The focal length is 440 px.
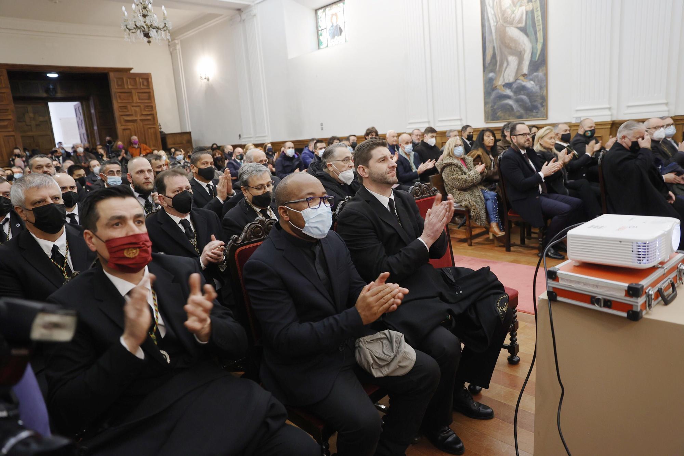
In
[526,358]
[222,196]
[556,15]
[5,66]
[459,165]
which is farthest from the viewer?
[5,66]

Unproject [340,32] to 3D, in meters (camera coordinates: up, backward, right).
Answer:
(4.88, -11.02, -0.04)

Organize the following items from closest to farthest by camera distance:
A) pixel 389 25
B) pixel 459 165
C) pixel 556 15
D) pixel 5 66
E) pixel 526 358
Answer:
pixel 526 358, pixel 459 165, pixel 556 15, pixel 389 25, pixel 5 66

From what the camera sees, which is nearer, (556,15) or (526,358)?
(526,358)

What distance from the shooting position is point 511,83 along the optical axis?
7852mm

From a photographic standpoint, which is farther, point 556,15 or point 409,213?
point 556,15

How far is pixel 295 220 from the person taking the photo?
1950 millimetres

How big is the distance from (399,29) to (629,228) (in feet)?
28.4

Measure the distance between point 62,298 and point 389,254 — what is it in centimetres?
151

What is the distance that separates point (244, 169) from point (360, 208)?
4.30 ft

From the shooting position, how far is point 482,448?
210cm

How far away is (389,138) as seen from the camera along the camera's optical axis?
296 inches

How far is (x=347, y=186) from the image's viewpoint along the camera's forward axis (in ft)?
13.0

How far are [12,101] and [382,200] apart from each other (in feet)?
48.3

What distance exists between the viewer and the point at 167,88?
15812mm

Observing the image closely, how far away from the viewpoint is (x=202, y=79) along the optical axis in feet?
48.1

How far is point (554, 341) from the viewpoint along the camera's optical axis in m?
1.62

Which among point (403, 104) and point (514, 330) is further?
point (403, 104)

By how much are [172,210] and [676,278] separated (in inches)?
104

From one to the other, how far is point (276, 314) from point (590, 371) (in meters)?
1.17

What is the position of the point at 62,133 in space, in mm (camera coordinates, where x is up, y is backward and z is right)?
(3172, -14852, -9395)

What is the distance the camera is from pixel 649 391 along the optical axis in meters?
1.45

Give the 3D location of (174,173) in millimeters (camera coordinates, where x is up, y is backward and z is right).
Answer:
(354, -2898, -1096)
